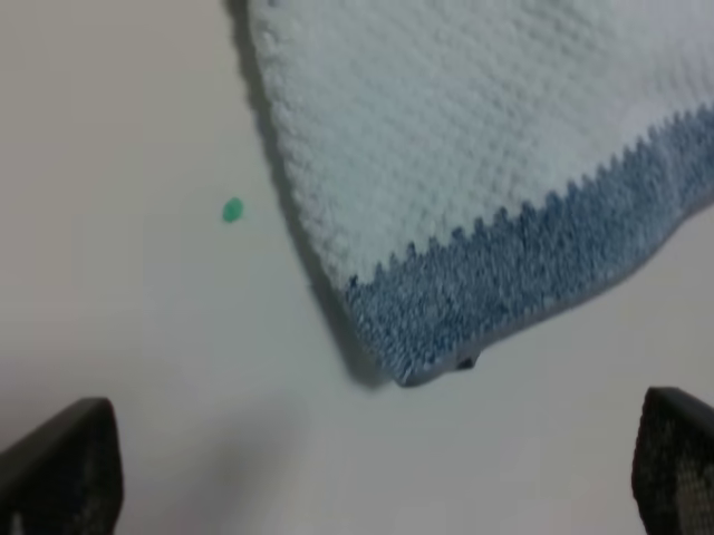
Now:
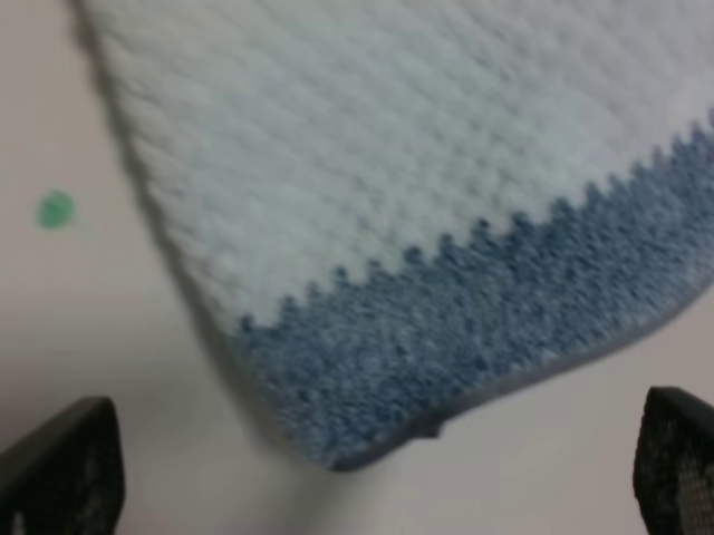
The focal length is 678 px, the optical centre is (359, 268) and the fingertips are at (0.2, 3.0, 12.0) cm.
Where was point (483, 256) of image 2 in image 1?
[503, 232]
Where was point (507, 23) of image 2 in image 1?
[510, 79]
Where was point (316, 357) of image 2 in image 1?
[395, 305]
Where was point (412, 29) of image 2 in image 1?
[451, 86]
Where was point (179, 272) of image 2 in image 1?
[305, 250]
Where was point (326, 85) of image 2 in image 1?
[399, 123]
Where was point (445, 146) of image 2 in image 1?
[475, 160]
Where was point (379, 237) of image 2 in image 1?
[436, 222]
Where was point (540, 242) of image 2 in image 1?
[540, 221]
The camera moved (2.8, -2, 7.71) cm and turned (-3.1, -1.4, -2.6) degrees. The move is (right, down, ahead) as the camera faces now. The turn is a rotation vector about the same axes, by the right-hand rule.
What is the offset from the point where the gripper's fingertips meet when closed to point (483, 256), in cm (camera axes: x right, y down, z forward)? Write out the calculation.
Match in image 1: (503, 232)
Lens distortion: small
With the camera's turn undone = (503, 232) rotated by (3.1, 1.4, 2.6) degrees = (523, 202)
Shift in y = 202 - 256 = -54 px
Pixels from centre = 202 - 268 = -66 px
Depth = (focal length * move down - pixels from centre * move ahead) / shift = (678 * (-2) - (-66) * 7.71) / (-54) = (-1356 - (-508.86)) / (-54) = -847.14 / (-54) = 15.7 cm
Right of the camera = (x - centre x) * depth / focal length = (483 - 359) * 15.7 / 678 = 2.9 cm
Down from the camera = (y - centre y) * depth / focal length = (256 - 268) * 15.7 / 678 = -0.3 cm
Offset = (right, down, depth) - fingertips = (2.9, -0.3, 15.7) - (0.2, 3.0, 12.0) = (2.7, -3.3, 3.7) cm
Between the fingers? no
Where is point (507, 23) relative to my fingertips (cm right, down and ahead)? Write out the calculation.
Match in image 1: (510, 79)
Lens distortion: small
With the camera's turn undone = (510, 79) rotated by (3.1, 1.4, 2.6) degrees = (540, 45)
Shift in x = 540 - 507 = 33 px
Pixels from centre = 540 - 359 = 181 px
Depth = (focal length * move right - pixels from centre * move ahead) / shift = (678 * 2.8 - 181 * 7.71) / 33 = (1898.4 - 1395.51) / 33 = 502.89 / 33 = 15.2 cm
Right of the camera = (x - centre x) * depth / focal length = (507 - 359) * 15.2 / 678 = 3.3 cm
Down from the camera = (y - centre y) * depth / focal length = (23 - 268) * 15.2 / 678 = -5.5 cm
Offset = (right, down, depth) - fingertips = (3.3, -5.5, 15.2) - (0.2, 3.0, 12.0) = (3.1, -8.5, 3.2) cm
Between the fingers? no
